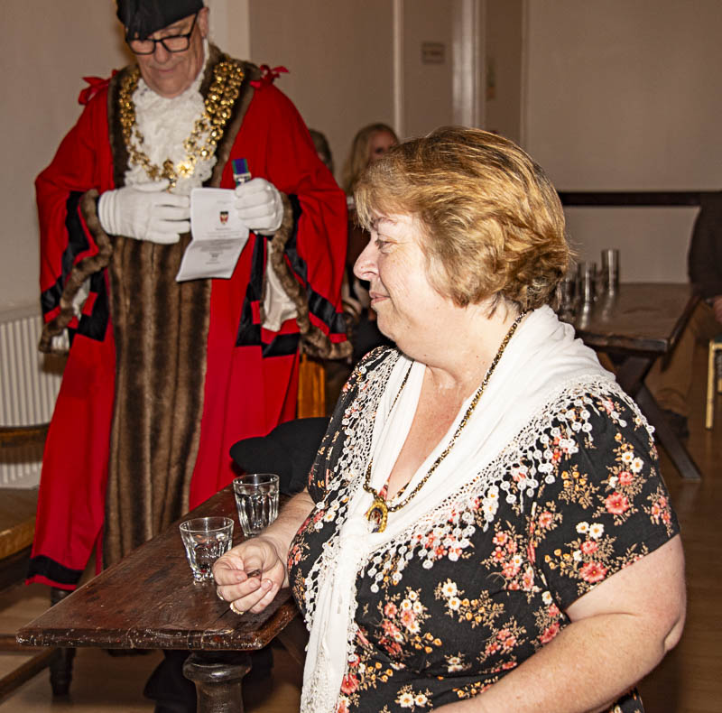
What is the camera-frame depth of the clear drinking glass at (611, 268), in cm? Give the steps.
Edge pixels: (610, 248), (610, 294)
Physical size across the view ≈ 24.2 cm
Apparent size = 294 − 248 = 46 px
Focal length ≈ 1000 px
Distance = focal length × physical size / apparent size = 1000 × 24.2 / 46 = 526.1 cm
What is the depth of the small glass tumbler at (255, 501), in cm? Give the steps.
Edge pixels: (253, 474), (253, 536)
Physical size across the view ≈ 11.0 cm
Apparent size = 536 − 474 = 62 px
Distance = focal length × physical size / apparent size = 1000 × 11.0 / 62 = 177.4 cm
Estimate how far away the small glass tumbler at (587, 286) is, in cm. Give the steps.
Edge pixels: (585, 262), (587, 305)
Physical size across the view ≈ 20.7 cm
Apparent size = √((587 − 585)² + (305 − 262)²) = 43 px
Distance = focal length × physical size / apparent size = 1000 × 20.7 / 43 = 481.4 cm
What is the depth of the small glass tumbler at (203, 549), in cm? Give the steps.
Edge pixels: (205, 517), (205, 582)
Physical size across the view ≈ 10.5 cm
Apparent size = 582 − 517 = 65 px
Distance = focal length × physical size / apparent size = 1000 × 10.5 / 65 = 161.5 cm
